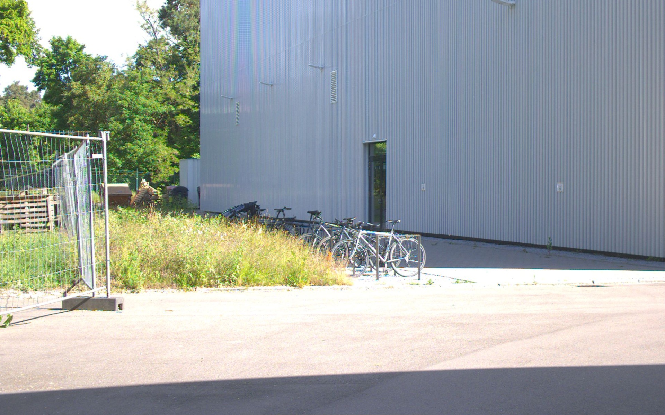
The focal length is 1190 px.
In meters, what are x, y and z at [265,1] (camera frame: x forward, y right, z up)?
(55.31, -3.03, 9.35)

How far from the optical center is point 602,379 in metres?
9.30

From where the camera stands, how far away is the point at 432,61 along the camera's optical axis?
35106 millimetres

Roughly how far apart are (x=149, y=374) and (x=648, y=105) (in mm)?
16744

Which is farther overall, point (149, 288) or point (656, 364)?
point (149, 288)

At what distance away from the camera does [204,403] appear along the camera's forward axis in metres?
8.15

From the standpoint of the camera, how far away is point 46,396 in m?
8.45

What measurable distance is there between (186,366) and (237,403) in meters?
1.66

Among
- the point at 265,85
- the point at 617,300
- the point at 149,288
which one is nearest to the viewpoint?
the point at 617,300

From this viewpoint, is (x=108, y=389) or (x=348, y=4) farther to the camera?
(x=348, y=4)

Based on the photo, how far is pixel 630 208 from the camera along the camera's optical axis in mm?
24485

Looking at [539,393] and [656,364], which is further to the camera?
[656,364]

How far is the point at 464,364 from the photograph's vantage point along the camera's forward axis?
985cm

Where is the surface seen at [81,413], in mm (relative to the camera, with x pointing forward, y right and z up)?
(7768, -1627, -1369)

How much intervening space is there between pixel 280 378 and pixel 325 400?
35.4 inches

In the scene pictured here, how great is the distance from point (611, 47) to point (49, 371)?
18.3 meters

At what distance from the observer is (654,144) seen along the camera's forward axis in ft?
77.6

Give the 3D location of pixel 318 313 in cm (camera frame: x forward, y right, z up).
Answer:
(1354, -13, -125)

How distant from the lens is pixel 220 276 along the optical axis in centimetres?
1791

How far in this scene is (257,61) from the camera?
57.0 metres

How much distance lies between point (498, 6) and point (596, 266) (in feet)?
32.8

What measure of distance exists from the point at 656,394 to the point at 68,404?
428cm

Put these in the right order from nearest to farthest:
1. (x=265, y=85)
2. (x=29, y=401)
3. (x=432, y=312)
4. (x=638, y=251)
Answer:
(x=29, y=401)
(x=432, y=312)
(x=638, y=251)
(x=265, y=85)
